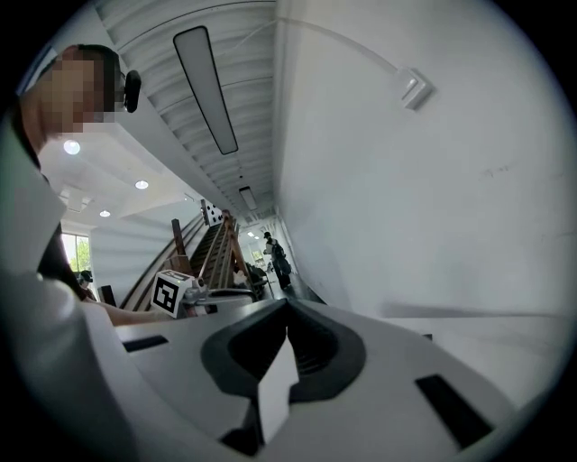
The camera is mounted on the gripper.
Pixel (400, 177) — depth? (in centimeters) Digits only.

34.6

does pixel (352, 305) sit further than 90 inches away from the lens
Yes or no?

no

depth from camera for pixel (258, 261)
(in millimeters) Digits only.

4861

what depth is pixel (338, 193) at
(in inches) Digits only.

29.1

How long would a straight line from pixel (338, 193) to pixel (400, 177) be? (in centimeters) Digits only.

40.3

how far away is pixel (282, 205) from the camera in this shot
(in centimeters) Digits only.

265.7

